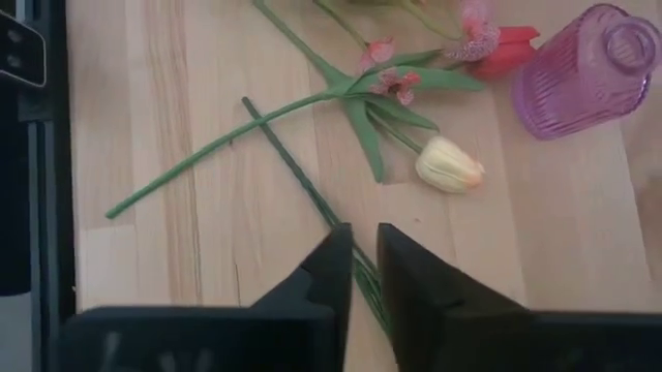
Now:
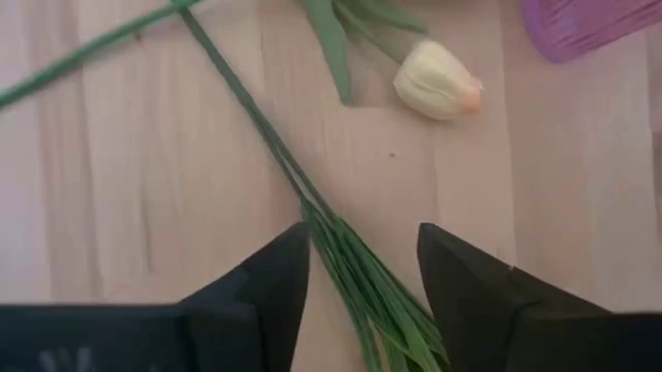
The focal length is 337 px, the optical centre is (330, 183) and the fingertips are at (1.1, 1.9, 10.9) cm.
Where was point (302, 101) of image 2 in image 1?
[347, 181]
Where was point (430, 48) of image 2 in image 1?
[440, 143]
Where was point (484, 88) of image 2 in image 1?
[484, 169]
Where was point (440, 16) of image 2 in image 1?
[448, 114]
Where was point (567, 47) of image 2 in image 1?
[551, 131]
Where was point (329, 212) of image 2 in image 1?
[370, 263]
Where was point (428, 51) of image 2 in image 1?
[438, 145]
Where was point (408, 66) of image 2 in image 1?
[424, 156]
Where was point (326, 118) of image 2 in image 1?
[365, 192]
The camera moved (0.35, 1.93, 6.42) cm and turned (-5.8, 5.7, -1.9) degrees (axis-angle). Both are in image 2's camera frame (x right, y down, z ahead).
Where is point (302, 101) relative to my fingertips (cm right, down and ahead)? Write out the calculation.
Same point in image 1: (347, 181)
Lens distortion: small
With the camera's turn undone = (347, 181) rotated by (5.8, -5.7, 1.9) degrees = (314, 147)
Parallax in y = 147 − 101 = 46 px
Pixels from centre = 147 − 183 = -36 px
Depth = (focal length × move down − pixels from centre × move ahead) / parallax = (337 × 1.93 − (-36) × 6.42) / 46 = (650.41 − (-231.12)) / 46 = 881.53 / 46 = 19.2 cm
Right of the camera = (x − centre x) × depth / focal length = (302 − 330) × 19.2 / 337 = -1.6 cm
Down from the camera = (y − centre y) × depth / focal length = (101 − 183) × 19.2 / 337 = -4.7 cm
From the fingertips = (right, down, depth) − fingertips = (-1.6, -4.7, 19.2) − (1.1, 1.9, 10.9) = (-2.7, -6.6, 8.3) cm
Is that point where the fingertips would close? no
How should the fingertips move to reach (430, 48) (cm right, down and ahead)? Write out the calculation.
Same point in image 1: (440, 143)
Lens distortion: small
With the camera's turn undone = (440, 143) rotated by (5.8, -5.7, 1.9) degrees = (407, 113)
Parallax in y = 113 − 48 = 65 px
Pixels from centre = 113 − 183 = -70 px
Depth = (focal length × move down − pixels from centre × move ahead) / parallax = (337 × 1.93 − (-70) × 6.42) / 65 = (650.41 − (-449.4)) / 65 = 1099.81 / 65 = 16.9 cm
Right of the camera ≈ 5.1 cm
Down from the camera ≈ -6.9 cm
From the fingertips = (right, down, depth) − fingertips = (5.1, -6.9, 16.9) − (1.1, 1.9, 10.9) = (4.0, -8.8, 6.0) cm
Is that point where the fingertips would close? no
